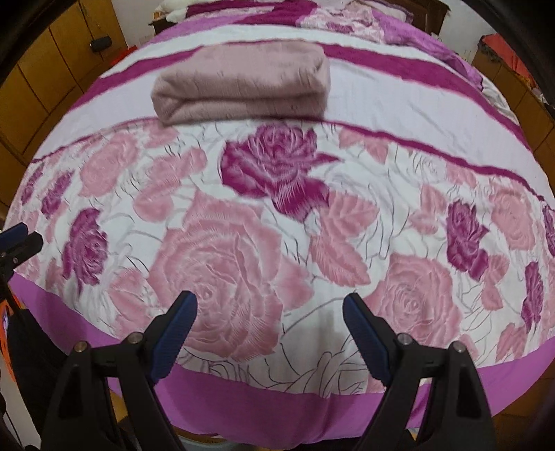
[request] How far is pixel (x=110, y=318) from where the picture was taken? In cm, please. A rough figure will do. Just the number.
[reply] 15
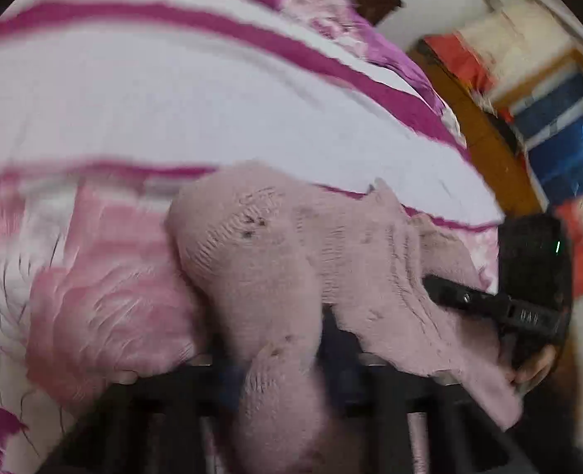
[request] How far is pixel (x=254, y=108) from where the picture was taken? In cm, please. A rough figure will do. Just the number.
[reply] 21
